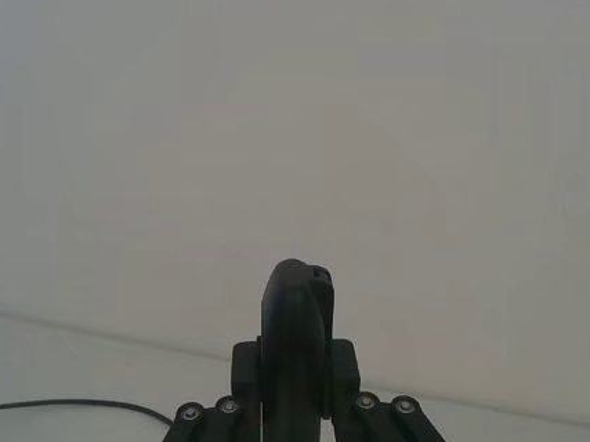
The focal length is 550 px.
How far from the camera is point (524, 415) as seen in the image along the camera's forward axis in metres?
0.50

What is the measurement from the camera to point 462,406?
501 millimetres

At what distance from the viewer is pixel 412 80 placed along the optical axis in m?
0.44

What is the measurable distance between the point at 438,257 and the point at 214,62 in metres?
0.26

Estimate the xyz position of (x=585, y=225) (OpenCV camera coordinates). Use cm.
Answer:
(23.2, 0.4, 44.2)

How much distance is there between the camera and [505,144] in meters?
0.44

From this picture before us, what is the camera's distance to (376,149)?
1.527 feet

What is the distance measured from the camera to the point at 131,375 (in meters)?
0.52

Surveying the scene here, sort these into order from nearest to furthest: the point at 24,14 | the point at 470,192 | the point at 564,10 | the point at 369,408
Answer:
the point at 369,408
the point at 564,10
the point at 470,192
the point at 24,14

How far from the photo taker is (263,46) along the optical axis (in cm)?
46.5

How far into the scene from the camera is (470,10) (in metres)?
0.42

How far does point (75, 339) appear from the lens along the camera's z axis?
0.57m

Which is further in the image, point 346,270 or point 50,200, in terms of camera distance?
point 50,200

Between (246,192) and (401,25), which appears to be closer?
(401,25)

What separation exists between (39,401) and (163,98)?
0.29 m

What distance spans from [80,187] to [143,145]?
0.09 meters

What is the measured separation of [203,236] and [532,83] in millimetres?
314

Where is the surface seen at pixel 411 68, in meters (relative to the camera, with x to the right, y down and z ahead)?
(0.091, -0.120, 0.441)

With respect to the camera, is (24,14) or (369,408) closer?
(369,408)

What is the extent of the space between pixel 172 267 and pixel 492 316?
313mm

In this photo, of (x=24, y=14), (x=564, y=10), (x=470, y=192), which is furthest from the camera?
(x=24, y=14)

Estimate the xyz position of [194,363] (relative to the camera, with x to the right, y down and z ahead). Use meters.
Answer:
(-0.103, 0.146, 0.543)

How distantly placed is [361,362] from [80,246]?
1.054 feet
